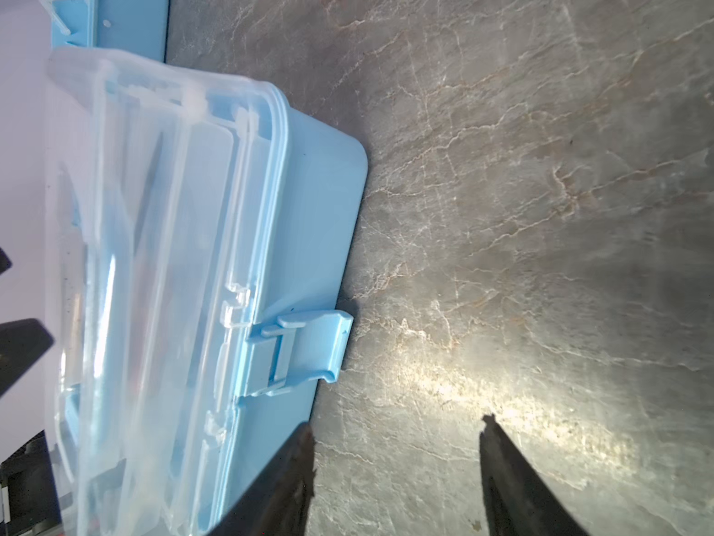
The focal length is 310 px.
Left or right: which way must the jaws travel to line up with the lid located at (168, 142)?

Left.

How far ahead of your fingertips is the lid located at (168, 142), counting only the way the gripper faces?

61 millimetres.

